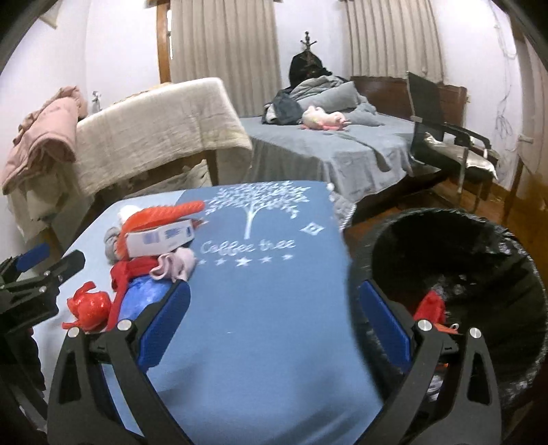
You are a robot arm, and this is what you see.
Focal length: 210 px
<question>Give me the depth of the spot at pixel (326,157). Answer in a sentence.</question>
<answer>The spot at pixel (326,157) lies at roughly 809 mm from the camera.</answer>
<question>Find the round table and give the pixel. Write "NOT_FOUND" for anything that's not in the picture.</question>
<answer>NOT_FOUND</answer>
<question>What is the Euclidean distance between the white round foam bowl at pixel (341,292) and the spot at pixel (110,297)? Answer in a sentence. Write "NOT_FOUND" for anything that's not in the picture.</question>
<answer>NOT_FOUND</answer>
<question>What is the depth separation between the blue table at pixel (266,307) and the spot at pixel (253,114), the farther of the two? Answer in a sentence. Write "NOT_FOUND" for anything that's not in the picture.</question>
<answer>Relative to the camera, the spot at pixel (253,114) is deeper than the blue table at pixel (266,307) by 2382 mm.</answer>
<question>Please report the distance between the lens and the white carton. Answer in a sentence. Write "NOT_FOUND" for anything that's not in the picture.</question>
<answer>In this image, the depth of the white carton is roughly 207 mm.</answer>
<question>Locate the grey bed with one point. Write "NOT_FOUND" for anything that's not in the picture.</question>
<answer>(335,143)</answer>
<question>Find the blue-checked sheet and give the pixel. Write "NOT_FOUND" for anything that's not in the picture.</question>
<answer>NOT_FOUND</answer>
